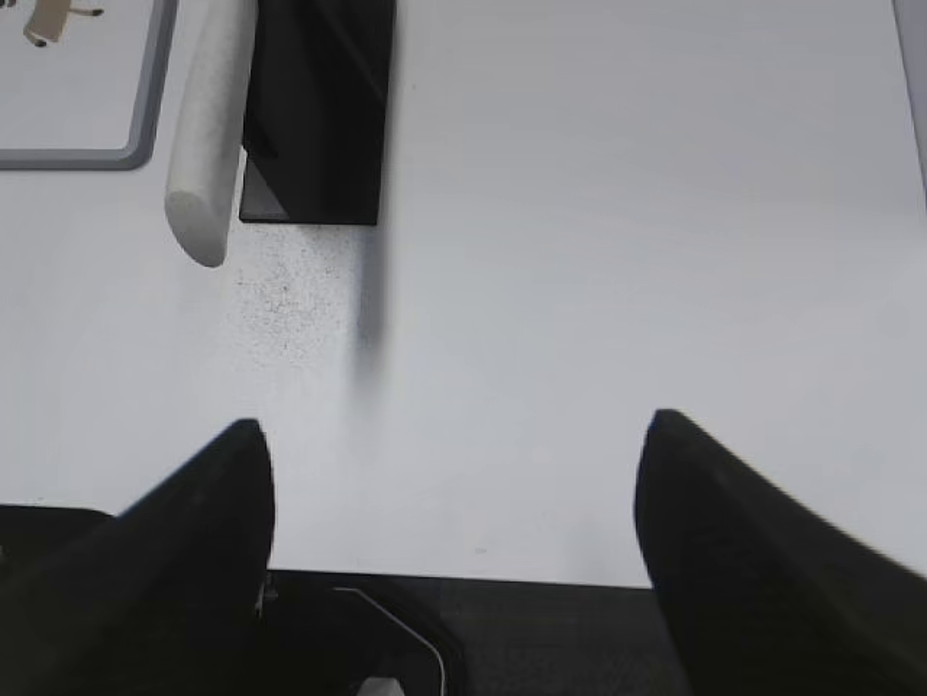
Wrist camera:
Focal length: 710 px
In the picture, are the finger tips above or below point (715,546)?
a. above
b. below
a
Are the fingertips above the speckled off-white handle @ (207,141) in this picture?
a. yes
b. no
b
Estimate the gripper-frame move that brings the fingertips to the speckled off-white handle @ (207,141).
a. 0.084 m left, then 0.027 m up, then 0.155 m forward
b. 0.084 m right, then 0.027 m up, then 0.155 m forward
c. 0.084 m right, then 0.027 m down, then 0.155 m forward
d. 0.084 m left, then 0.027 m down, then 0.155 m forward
a
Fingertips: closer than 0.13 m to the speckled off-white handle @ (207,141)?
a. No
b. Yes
a
